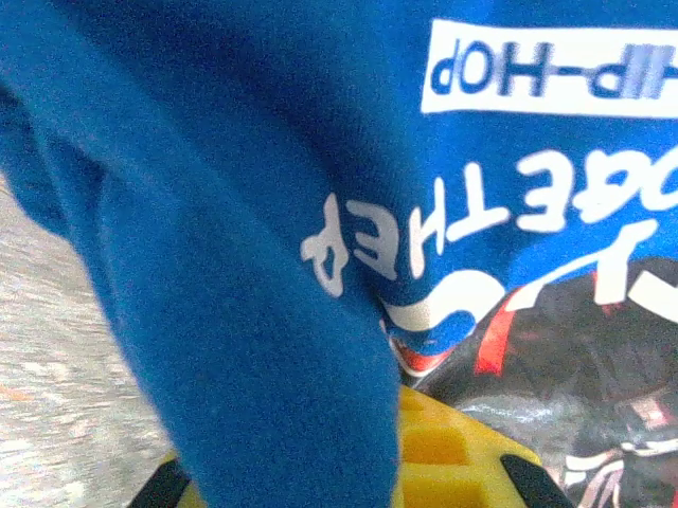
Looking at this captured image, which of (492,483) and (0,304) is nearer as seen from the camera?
(492,483)

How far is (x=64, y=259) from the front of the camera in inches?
3.84

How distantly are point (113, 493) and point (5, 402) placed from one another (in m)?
0.038

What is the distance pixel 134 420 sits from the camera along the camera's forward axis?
0.110 meters

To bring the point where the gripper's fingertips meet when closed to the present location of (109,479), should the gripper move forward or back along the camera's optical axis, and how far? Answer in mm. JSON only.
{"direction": "forward", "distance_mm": 20}

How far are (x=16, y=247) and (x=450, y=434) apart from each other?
10.2 centimetres

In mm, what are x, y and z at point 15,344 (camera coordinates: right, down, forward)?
(-80, 22, 100)

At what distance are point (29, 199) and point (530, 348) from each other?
0.121 meters

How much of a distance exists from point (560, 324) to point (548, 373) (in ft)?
0.042

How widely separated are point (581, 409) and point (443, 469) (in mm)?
65

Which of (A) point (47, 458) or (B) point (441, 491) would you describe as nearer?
(B) point (441, 491)

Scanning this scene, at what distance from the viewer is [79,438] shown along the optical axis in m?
0.109

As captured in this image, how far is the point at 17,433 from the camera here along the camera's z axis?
4.16 inches

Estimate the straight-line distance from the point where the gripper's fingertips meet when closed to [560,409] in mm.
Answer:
55

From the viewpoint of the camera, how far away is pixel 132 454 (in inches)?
4.43

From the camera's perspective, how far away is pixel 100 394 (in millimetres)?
107

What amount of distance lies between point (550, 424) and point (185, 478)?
88mm

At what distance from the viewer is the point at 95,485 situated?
11.3 cm

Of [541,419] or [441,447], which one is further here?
[541,419]

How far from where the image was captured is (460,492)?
0.058 m

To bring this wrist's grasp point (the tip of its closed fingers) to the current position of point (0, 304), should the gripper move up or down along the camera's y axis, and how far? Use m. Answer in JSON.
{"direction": "up", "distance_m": 0.023}

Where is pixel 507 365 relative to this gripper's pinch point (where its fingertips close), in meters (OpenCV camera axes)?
(0.039, -0.008, 0.009)

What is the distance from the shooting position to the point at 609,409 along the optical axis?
0.347ft

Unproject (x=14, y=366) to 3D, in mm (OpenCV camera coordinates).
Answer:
(-82, 28, 101)

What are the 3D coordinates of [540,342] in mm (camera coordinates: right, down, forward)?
(49, 22, 102)
